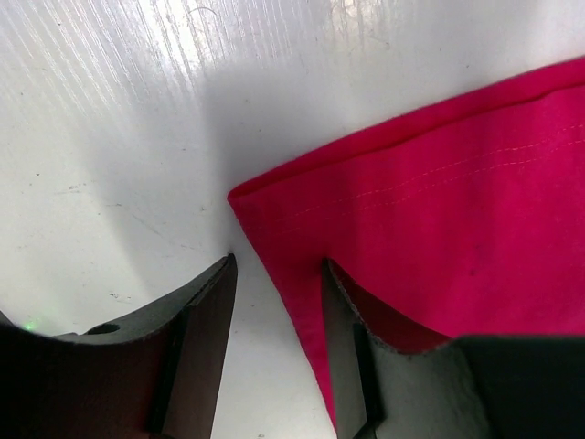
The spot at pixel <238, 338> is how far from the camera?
17.5 centimetres
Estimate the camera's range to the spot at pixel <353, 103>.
11.9 centimetres
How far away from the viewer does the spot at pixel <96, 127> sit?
12.1 centimetres
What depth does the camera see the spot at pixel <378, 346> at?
6.1 centimetres
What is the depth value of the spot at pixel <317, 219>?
13.9 centimetres
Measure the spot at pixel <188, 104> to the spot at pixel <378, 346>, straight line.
9.6 centimetres
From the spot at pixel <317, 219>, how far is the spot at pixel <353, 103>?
4.5 centimetres
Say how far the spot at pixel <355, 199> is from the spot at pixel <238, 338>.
9.1 centimetres
